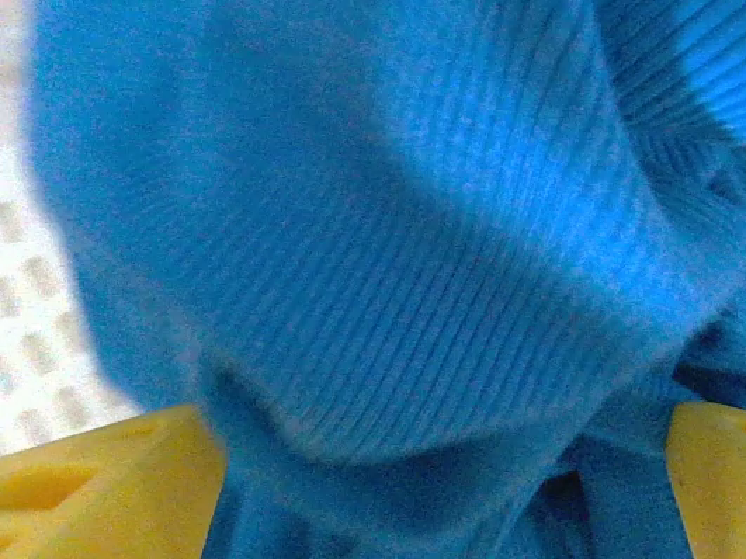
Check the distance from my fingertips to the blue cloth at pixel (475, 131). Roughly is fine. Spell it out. Five centimetres.
